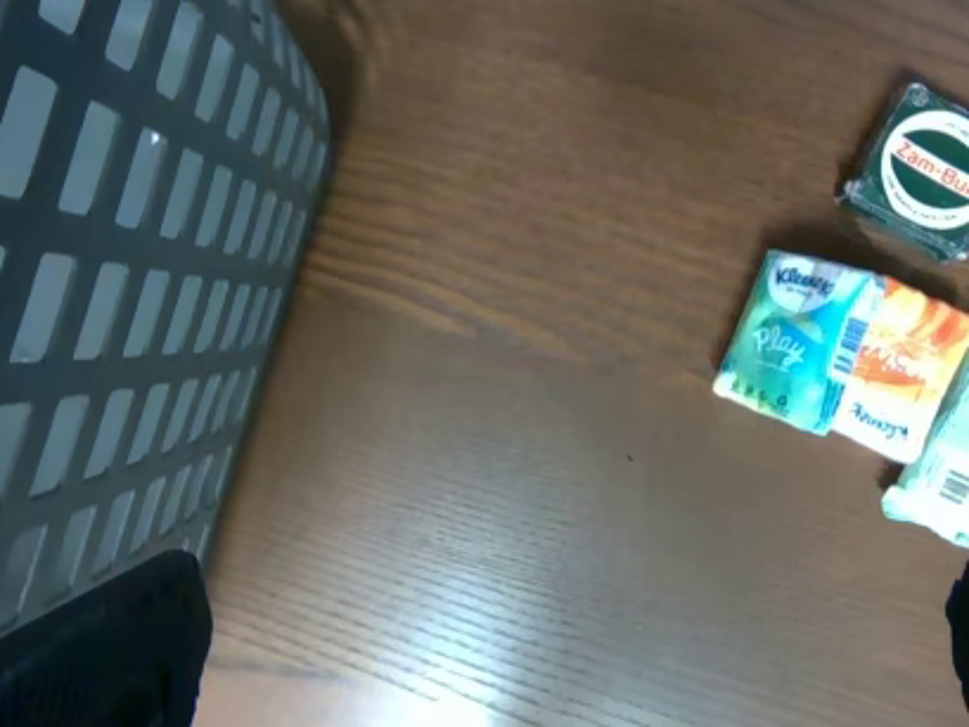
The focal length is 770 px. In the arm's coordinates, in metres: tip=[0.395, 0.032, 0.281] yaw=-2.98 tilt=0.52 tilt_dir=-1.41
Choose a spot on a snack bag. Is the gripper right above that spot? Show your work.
Snack bag: pixel (922, 332)
Going straight down, the gripper lands at: (570, 432)
Error right in the picture ≈ 0.161 m
Error up in the picture ≈ 0.049 m
Picture right, in the arm's axes = (cos(yaw), sin(yaw)) = (cos(-2.98), sin(-2.98)) = (-0.987, -0.161)
Picture up, in the arm's axes = (-sin(yaw), cos(yaw)) = (0.161, -0.987)
Move = error right × picture right + error up × picture up = 0.161 × (-0.987, -0.161) + 0.049 × (0.161, -0.987) = (-0.151, -0.074) m
New position = tip + move = (0.395, 0.032) + (-0.151, -0.074) = (0.244, -0.042) m
Distance to move = √((-0.151)² + (-0.074)²) = 0.168 m
Lined up (within 0.02 m)? 0.168 ≥ 0.02, so no
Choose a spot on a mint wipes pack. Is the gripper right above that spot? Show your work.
Mint wipes pack: pixel (811, 304)
Going straight down, the gripper lands at: (570, 432)
Error right in the picture ≈ 0.106 m
Error up in the picture ≈ 0.061 m
Picture right, in the arm's axes = (cos(yaw), sin(yaw)) = (cos(-2.98), sin(-2.98)) = (-0.987, -0.161)
Picture up, in the arm's axes = (-sin(yaw), cos(yaw)) = (0.161, -0.987)
Move = error right × picture right + error up × picture up = 0.106 × (-0.987, -0.161) + 0.061 × (0.161, -0.987) = (-0.095, -0.077) m
New position = tip + move = (0.395, 0.032) + (-0.095, -0.077) = (0.300, -0.045) m
Distance to move = √((-0.095)² + (-0.077)²) = 0.122 m
Lined up (within 0.02 m)? 0.122 ≥ 0.02, so no
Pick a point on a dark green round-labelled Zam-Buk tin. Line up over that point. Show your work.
Dark green round-labelled Zam-Buk tin: pixel (941, 157)
Going straight down, the gripper lands at: (570, 432)
Error right in the picture ≈ 0.172 m
Error up in the picture ≈ 0.132 m
Picture right, in the arm's axes = (cos(yaw), sin(yaw)) = (cos(-2.98), sin(-2.98)) = (-0.987, -0.161)
Picture up, in the arm's axes = (-sin(yaw), cos(yaw)) = (0.161, -0.987)
Move = error right × picture right + error up × picture up = 0.172 × (-0.987, -0.161) + 0.132 × (0.161, -0.987) = (-0.149, -0.158) m
New position = tip + move = (0.395, 0.032) + (-0.149, -0.158) = (0.246, -0.126) m
Distance to move = √((-0.149)² + (-0.158)²) = 0.217 m
Lined up already (within 0.02 m)? 0.217 ≥ 0.02, so no
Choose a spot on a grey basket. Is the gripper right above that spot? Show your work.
Grey basket: pixel (31, 403)
Going straight down, the gripper lands at: (570, 432)
Error right in the picture ≈ -0.130 m
Error up in the picture ≈ 0.020 m
Picture right, in the arm's axes = (cos(yaw), sin(yaw)) = (cos(-2.98), sin(-2.98)) = (-0.987, -0.161)
Picture up, in the arm's axes = (-sin(yaw), cos(yaw)) = (0.161, -0.987)
Move = error right × picture right + error up × picture up = -0.130 × (-0.987, -0.161) + 0.020 × (0.161, -0.987) = (0.132, 0.001) m
New position = tip + move = (0.395, 0.032) + (0.132, 0.001) = (0.527, 0.033) m
Distance to move = √(0.132² + 0.001²) = 0.132 m
Lined up (within 0.02 m)? 0.132 ≥ 0.02, so no
